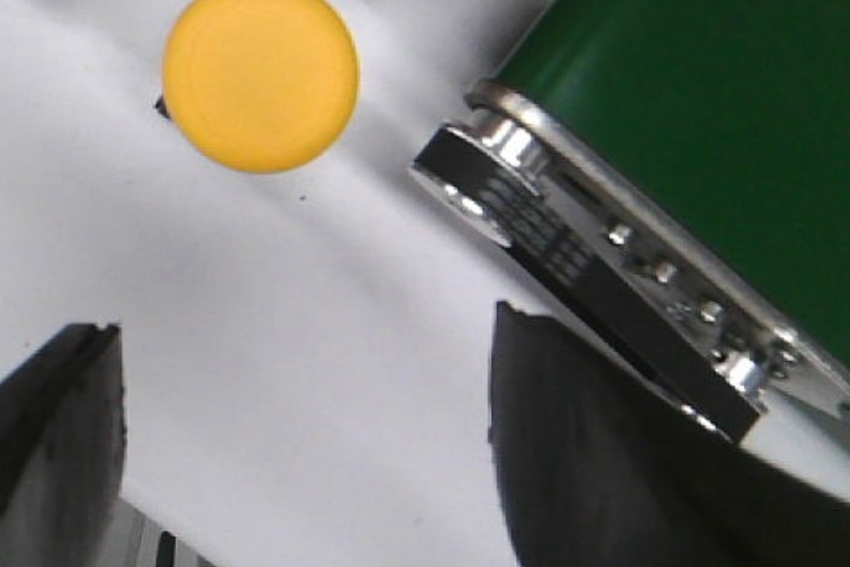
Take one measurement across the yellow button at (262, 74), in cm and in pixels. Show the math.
Actual size: about 3.8 cm
Opposite edges: (164, 74), (357, 74)
Size in pixels = 357 - 164 = 193 px
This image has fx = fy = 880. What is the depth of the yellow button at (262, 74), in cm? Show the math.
Depth = focal length * actual size / size in pixels = 880 * 3.8 / 193 = 17.3 cm
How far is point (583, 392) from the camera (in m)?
0.093
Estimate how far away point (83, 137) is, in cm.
24.2
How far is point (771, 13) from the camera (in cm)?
19.2
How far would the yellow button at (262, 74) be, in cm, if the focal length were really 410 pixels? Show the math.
Depth = focal length * actual size / size in pixels = 410 * 3.8 / 193 = 8.1 cm
